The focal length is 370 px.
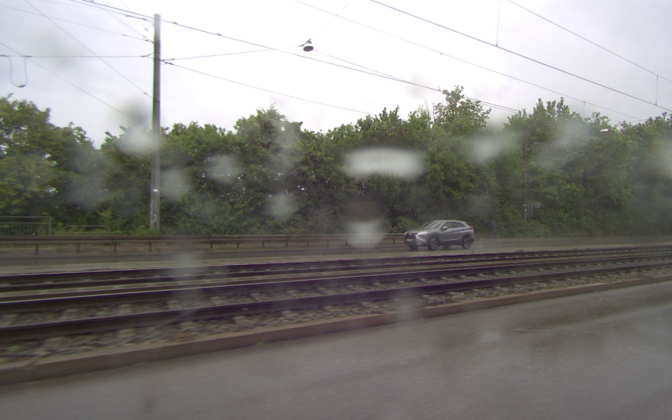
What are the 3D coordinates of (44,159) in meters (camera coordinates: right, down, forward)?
(-16.67, -2.74, 21.69)

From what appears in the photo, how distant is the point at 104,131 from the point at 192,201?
1136 centimetres

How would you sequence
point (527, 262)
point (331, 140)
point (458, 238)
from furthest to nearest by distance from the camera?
point (331, 140) → point (458, 238) → point (527, 262)

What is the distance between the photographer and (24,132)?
20050 millimetres

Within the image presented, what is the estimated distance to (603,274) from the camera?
9.98 metres

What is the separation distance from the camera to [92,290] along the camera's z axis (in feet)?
22.9

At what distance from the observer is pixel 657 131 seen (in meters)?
56.8

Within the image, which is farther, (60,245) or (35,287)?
(60,245)

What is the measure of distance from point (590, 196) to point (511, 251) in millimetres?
41138

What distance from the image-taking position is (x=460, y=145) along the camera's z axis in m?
33.8

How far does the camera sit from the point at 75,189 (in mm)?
20858

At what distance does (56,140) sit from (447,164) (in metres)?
28.0

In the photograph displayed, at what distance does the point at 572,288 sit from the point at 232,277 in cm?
709

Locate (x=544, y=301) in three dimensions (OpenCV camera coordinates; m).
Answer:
(3.89, 1.64, 6.88)

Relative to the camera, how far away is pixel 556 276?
9.18m

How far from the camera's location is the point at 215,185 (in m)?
22.5

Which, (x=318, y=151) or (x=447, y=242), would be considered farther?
(x=318, y=151)

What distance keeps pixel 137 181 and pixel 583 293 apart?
70.8 ft

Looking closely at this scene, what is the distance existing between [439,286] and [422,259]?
19.3 feet

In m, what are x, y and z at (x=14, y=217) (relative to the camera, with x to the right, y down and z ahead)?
(-16.91, 0.37, 19.93)

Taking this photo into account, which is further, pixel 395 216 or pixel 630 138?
pixel 630 138

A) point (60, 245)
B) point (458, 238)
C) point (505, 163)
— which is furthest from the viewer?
point (505, 163)

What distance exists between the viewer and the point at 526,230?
3993 cm
